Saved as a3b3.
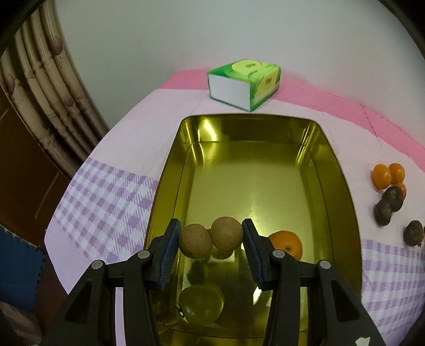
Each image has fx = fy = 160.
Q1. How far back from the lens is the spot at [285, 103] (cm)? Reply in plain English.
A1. The depth is 27.5 centimeters.

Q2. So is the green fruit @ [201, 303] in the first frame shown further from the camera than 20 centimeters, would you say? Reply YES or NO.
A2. NO

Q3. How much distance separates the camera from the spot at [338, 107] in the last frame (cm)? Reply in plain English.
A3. Estimated at 26.4 centimeters.

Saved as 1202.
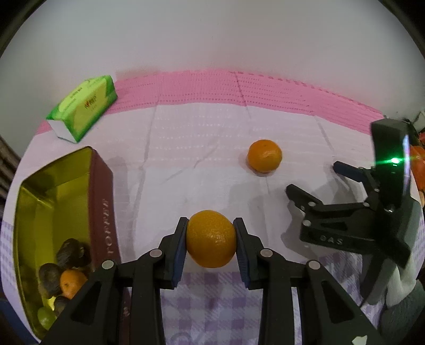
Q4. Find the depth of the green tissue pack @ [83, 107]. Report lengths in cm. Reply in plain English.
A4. Maybe 19.5 centimeters.

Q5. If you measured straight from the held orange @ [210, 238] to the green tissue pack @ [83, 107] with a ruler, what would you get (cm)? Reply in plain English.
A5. About 29.0 centimeters.

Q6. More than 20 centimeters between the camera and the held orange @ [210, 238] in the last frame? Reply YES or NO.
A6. NO

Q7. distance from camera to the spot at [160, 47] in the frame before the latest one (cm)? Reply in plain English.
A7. That's 37.7 centimeters.

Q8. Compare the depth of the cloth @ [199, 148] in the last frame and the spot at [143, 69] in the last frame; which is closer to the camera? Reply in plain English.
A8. The cloth @ [199, 148] in the last frame is closer.

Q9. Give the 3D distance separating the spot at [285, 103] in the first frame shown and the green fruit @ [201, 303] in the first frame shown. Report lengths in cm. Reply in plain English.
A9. roughly 33.9 centimeters

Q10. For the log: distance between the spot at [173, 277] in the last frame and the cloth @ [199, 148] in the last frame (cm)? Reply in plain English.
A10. Straight line: 16.6 centimeters.

